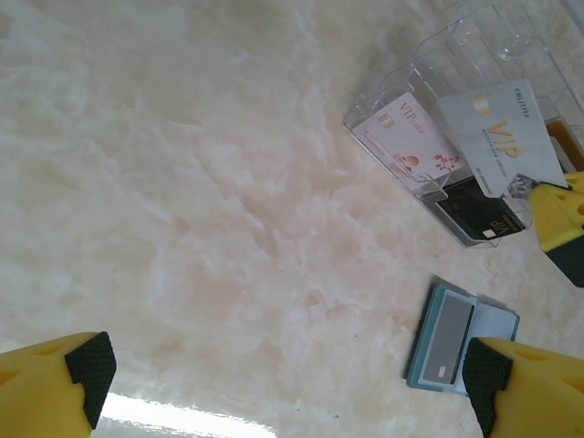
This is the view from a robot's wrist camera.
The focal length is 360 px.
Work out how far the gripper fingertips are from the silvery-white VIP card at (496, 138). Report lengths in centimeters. 21.3 centimeters away.
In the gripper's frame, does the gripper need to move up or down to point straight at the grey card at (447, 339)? The gripper should go down.
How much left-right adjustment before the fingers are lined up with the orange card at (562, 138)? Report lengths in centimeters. My estimate is 20.9 centimeters right.
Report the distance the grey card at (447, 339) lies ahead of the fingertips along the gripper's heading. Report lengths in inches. Roughly 8.0 inches.
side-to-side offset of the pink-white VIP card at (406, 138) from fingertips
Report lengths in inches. Best guess: 3.7 inches right.
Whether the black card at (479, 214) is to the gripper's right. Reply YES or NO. YES
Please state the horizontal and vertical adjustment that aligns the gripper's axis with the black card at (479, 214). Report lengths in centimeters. Go 17.8 centimeters right and 6.8 centimeters down.
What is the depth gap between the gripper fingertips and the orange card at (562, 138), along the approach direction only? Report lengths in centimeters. That'd be 20.4 centimeters.
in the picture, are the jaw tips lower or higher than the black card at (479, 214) In the picture, the jaw tips appear lower than the black card at (479, 214).
